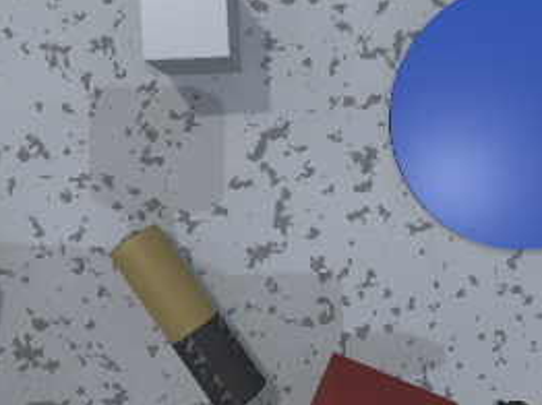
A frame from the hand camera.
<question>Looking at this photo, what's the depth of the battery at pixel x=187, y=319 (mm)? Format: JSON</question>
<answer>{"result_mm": 170}</answer>
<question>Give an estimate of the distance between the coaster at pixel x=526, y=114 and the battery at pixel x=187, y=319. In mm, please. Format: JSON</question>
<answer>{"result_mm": 128}</answer>
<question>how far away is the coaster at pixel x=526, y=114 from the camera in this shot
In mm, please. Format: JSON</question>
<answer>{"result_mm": 169}</answer>
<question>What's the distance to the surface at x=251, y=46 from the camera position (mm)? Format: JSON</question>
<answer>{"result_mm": 180}</answer>
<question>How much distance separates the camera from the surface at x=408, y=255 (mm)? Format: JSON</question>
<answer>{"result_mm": 179}</answer>
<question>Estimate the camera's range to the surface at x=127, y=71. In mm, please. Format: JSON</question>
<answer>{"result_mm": 185}</answer>
